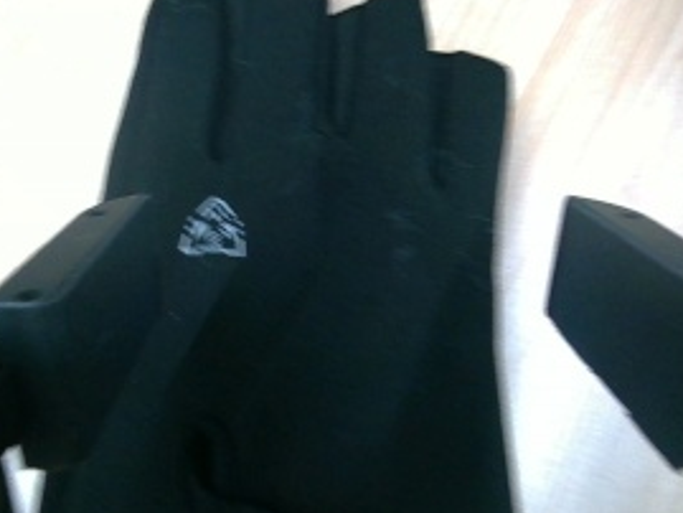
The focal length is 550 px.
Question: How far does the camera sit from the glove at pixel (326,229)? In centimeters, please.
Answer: 14.6 centimeters

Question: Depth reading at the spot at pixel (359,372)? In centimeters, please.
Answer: 12.9 centimeters

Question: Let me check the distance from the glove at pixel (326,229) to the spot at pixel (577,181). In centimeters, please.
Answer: 7.5 centimeters

